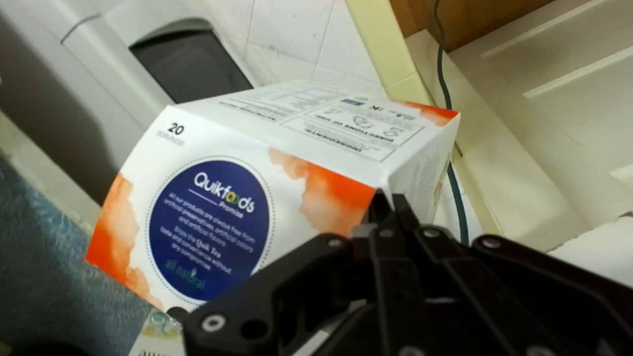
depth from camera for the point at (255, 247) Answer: 16.4 cm
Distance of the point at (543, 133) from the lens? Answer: 78.6 cm
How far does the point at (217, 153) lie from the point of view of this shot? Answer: 18.1 cm
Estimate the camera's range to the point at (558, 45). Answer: 105.8 cm
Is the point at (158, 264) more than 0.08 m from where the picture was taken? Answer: yes
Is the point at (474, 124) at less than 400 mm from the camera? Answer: no
